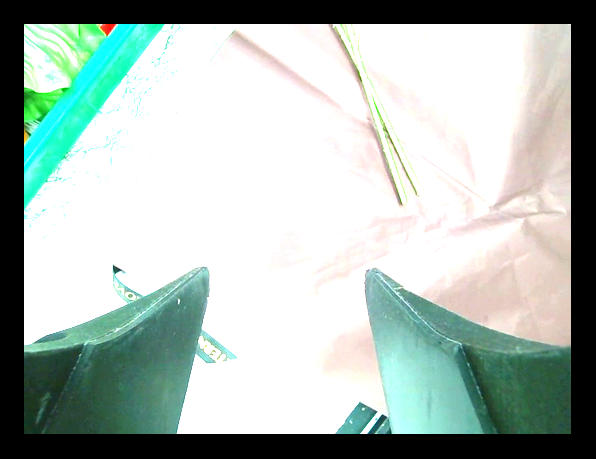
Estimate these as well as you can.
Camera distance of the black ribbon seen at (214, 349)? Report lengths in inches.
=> 14.0 inches
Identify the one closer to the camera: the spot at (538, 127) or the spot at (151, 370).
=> The spot at (151, 370)
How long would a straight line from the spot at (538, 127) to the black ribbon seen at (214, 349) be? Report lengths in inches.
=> 18.1 inches
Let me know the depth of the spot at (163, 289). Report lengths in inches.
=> 4.5 inches
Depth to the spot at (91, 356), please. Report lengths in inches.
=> 2.6 inches
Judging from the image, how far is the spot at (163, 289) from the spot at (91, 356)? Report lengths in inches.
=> 2.0 inches
